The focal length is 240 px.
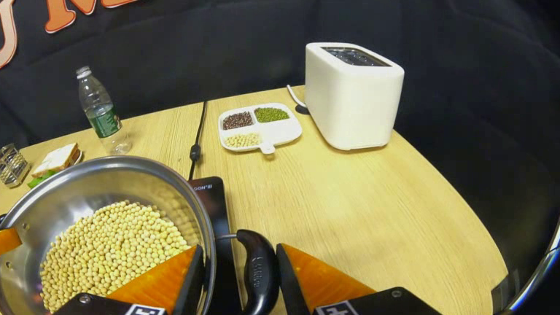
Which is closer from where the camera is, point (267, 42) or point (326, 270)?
point (326, 270)

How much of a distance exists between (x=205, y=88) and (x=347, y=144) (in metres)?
0.422

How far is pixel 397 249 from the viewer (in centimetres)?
22.5

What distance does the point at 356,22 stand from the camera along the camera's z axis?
0.550m

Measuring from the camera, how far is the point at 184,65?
52.0cm

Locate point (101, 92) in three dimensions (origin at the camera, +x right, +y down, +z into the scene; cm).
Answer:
(-31.8, -13.5, 31.4)

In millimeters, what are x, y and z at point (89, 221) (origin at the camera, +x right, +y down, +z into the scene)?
(-213, 89, 190)

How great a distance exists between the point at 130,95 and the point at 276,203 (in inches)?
20.96

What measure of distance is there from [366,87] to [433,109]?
568 mm

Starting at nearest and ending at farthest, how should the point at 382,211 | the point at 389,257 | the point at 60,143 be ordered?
1. the point at 389,257
2. the point at 382,211
3. the point at 60,143

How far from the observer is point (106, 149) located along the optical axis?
0.376 metres

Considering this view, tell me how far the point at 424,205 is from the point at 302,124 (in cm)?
27.0

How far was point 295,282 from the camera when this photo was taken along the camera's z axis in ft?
0.336

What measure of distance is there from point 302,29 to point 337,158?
0.428 metres

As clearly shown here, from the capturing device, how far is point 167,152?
0.396 m

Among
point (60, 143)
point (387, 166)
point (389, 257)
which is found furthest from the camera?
point (60, 143)

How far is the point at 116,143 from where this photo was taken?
14.79 inches

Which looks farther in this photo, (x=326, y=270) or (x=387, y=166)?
(x=387, y=166)

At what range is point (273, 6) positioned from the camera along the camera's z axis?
47.5 cm

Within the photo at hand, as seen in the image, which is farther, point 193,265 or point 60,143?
point 60,143

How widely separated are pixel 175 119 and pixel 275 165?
0.987 feet

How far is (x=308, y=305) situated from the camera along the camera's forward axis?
8.1 cm

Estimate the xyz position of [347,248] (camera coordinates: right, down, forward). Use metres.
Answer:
(0.079, 0.113, 0.235)
